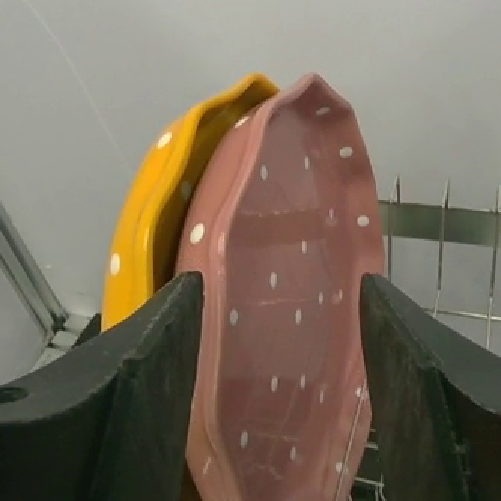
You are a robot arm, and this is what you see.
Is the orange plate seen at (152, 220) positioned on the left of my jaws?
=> yes
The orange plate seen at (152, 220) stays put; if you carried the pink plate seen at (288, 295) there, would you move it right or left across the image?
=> left
